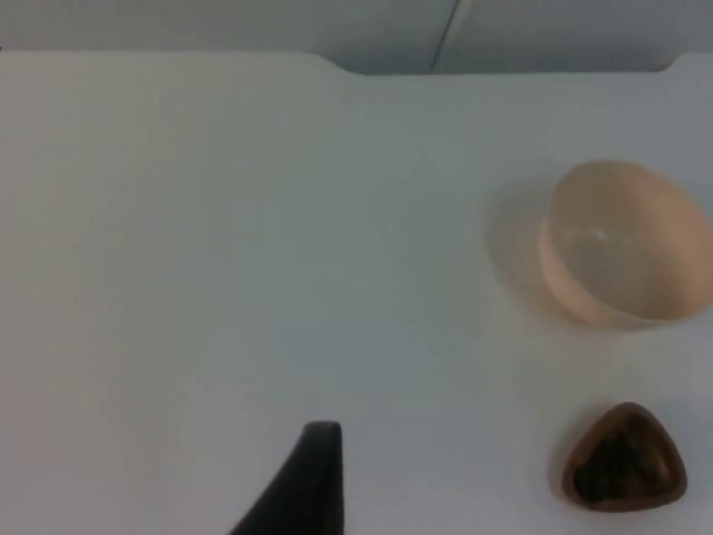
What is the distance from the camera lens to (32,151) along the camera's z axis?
0.546m

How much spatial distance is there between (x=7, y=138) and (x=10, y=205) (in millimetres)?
64

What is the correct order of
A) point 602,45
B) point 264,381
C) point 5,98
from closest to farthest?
1. point 264,381
2. point 5,98
3. point 602,45

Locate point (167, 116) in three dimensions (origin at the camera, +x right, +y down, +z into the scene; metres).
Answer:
(-0.165, -0.140, 0.587)

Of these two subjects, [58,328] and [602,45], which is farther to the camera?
[602,45]

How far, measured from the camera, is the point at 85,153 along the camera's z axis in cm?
55.5

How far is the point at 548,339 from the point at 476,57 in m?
0.312

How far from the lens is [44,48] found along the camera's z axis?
584 millimetres

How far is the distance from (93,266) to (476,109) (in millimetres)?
378

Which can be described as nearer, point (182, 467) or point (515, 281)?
point (182, 467)

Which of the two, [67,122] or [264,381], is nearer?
[264,381]

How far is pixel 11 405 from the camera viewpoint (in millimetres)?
454

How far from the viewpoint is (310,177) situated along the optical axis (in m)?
0.587

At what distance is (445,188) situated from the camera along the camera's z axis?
610mm

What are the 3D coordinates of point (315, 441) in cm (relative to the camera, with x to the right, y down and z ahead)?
(-0.7, 2.5, 10.6)

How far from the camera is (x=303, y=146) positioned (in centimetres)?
60.1

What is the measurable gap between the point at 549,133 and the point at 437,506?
0.378m

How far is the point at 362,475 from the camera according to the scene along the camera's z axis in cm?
47.8

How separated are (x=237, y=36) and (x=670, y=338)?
45.8 cm

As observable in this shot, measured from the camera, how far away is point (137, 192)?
21.55 inches

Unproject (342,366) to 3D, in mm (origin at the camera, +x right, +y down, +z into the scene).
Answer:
(-14, 65, 513)

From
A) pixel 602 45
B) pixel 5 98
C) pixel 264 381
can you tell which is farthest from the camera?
pixel 602 45

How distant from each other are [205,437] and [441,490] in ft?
0.554
